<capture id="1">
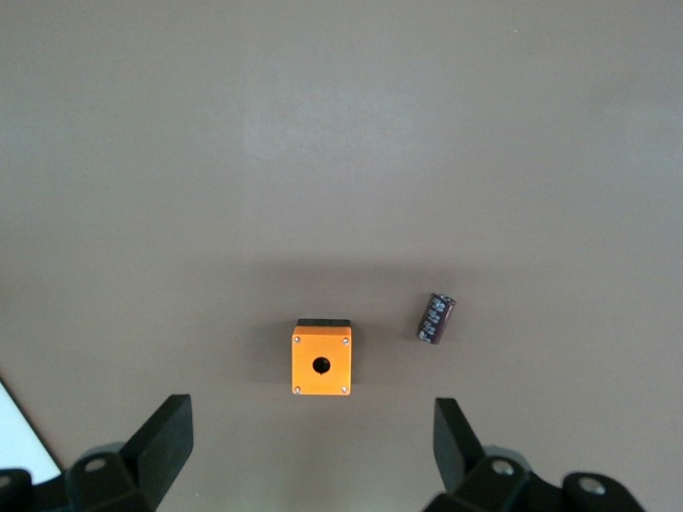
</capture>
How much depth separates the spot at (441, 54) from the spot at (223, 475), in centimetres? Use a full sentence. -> Taking the spot at (441, 54) as the reference, the spot at (223, 475) is farther away by 10.0 centimetres.
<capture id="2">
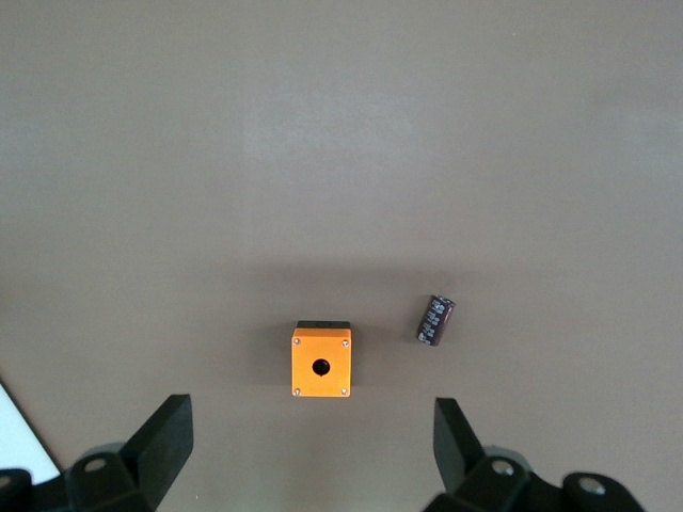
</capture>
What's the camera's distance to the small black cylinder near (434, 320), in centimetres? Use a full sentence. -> The small black cylinder near (434, 320) appears at a camera distance of 52.9 centimetres.
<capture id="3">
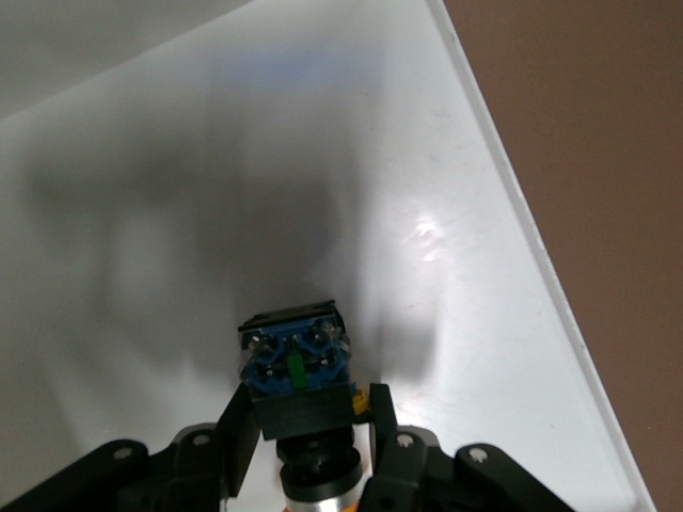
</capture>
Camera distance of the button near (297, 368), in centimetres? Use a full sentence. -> The distance from the camera to the button near (297, 368) is 13.9 centimetres.
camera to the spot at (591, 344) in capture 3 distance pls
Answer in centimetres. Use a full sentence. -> The depth at the spot at (591, 344) in capture 3 is 18.1 centimetres.
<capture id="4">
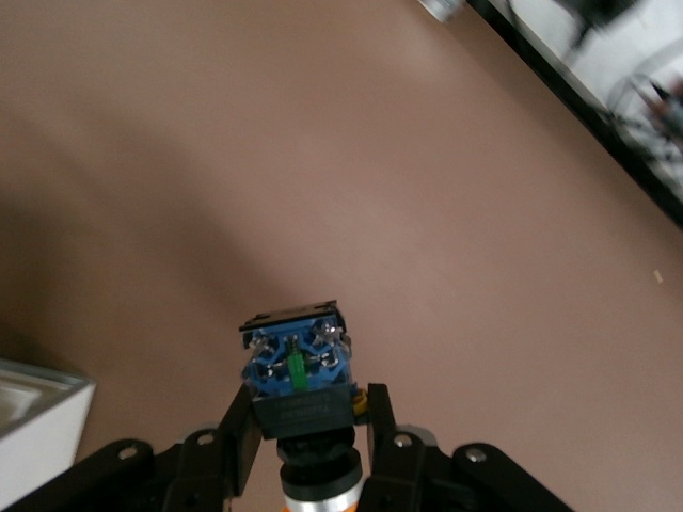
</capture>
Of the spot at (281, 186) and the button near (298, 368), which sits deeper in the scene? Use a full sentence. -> Of the spot at (281, 186) and the button near (298, 368), the one with the larger depth is the spot at (281, 186).
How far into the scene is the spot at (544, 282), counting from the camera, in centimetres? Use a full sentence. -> The depth at the spot at (544, 282) is 48.2 centimetres.
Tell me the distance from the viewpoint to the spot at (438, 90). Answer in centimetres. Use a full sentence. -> The photo places the spot at (438, 90) at a depth of 46.7 centimetres.
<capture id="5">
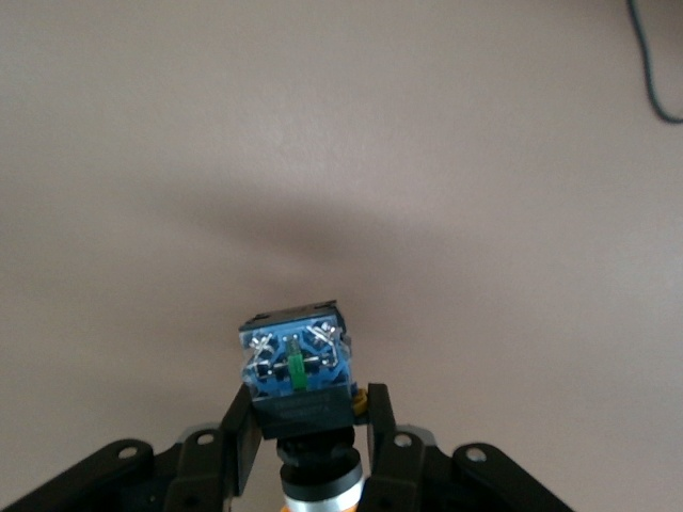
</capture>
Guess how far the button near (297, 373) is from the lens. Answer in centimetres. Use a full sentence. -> Looking through the camera, the button near (297, 373) is about 14.0 centimetres away.
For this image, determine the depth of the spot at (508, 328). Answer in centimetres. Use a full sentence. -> Along the camera's viewing axis, the spot at (508, 328) is 36.4 centimetres out.
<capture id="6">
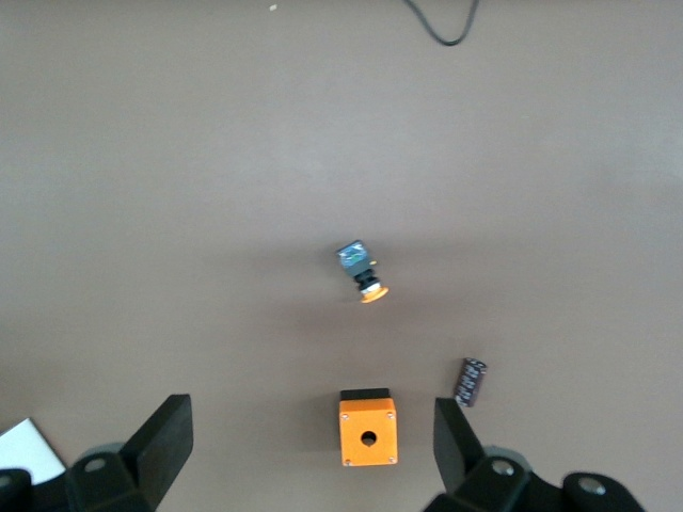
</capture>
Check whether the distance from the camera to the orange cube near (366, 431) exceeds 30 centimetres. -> Yep.
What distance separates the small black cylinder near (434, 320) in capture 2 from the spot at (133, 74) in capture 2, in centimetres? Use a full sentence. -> The 3D distance between the small black cylinder near (434, 320) in capture 2 and the spot at (133, 74) in capture 2 comes to 48.5 centimetres.
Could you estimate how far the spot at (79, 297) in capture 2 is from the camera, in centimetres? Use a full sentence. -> The camera sees the spot at (79, 297) in capture 2 at a depth of 55.1 centimetres.
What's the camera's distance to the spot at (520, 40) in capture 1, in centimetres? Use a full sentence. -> The spot at (520, 40) in capture 1 is at a depth of 49.3 centimetres.
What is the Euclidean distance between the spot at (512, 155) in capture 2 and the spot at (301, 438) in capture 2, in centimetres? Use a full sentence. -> distance from the spot at (512, 155) in capture 2 to the spot at (301, 438) in capture 2 is roughly 47.9 centimetres
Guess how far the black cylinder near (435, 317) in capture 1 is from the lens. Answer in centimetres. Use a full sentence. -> From where the picture was taken, the black cylinder near (435, 317) in capture 1 is about 52.8 centimetres away.
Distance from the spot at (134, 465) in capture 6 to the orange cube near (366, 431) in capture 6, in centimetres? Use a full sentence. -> Going straight from the orange cube near (366, 431) in capture 6 to the spot at (134, 465) in capture 6 covers 47.3 centimetres.
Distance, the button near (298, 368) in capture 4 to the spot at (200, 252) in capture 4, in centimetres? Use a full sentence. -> Between the button near (298, 368) in capture 4 and the spot at (200, 252) in capture 4, the distance is 35.3 centimetres.
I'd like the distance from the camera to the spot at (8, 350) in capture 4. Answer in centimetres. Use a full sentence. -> The spot at (8, 350) in capture 4 lies at roughly 44.8 centimetres from the camera.
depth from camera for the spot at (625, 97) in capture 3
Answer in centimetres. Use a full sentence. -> Looking through the camera, the spot at (625, 97) in capture 3 is about 17.1 centimetres away.
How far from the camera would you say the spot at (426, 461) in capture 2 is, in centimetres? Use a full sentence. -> Looking through the camera, the spot at (426, 461) in capture 2 is about 59.1 centimetres away.
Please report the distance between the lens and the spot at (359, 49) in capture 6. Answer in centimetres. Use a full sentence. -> Relative to the camera, the spot at (359, 49) in capture 6 sits at a depth of 52.3 centimetres.
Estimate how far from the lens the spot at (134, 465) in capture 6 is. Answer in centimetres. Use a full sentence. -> The camera sees the spot at (134, 465) in capture 6 at a depth of 11.2 centimetres.
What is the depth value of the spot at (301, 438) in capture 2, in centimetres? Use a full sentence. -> The photo places the spot at (301, 438) in capture 2 at a depth of 58.6 centimetres.
